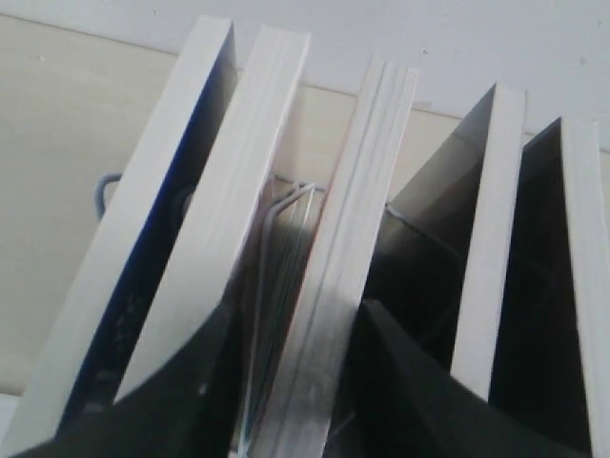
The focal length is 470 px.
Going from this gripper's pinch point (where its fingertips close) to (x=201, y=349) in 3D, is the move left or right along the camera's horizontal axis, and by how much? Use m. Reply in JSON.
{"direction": "left", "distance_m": 0.019}

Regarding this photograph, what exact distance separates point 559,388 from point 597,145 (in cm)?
7.5

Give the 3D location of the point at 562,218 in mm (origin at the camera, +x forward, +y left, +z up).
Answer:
(139, -76, -3)

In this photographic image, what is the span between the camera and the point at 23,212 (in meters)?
0.35

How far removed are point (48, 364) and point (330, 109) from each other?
0.32m

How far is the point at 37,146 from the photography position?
372 millimetres

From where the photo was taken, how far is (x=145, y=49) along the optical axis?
40.9cm

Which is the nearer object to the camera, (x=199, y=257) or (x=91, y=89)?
(x=199, y=257)

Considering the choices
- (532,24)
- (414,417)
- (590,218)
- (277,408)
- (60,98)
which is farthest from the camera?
(60,98)

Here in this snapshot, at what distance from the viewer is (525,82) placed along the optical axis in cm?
33.8

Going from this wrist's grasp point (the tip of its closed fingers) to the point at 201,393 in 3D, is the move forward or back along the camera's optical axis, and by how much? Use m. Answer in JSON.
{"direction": "back", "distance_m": 0.036}

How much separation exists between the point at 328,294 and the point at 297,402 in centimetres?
2.7

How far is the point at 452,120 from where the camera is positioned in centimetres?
39.4

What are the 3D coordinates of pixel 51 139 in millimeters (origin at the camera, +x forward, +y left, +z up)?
(374, 199, 55)

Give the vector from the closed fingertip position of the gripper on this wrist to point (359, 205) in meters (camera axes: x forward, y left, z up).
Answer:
(0.012, -0.016, 0.033)

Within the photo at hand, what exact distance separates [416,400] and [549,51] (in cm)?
29.9

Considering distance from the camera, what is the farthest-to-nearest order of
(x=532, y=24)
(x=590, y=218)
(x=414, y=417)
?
(x=532, y=24), (x=590, y=218), (x=414, y=417)

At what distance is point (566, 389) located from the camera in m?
0.12

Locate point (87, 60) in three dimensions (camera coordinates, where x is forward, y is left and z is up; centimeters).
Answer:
(40.2, 18.3, 12.6)

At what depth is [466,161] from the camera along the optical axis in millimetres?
161

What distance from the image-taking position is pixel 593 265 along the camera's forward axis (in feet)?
0.42

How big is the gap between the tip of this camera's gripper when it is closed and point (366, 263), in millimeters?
25

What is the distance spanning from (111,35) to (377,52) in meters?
0.23

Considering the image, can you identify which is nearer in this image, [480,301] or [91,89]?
[480,301]

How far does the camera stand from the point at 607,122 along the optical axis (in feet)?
1.17

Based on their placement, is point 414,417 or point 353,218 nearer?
point 414,417
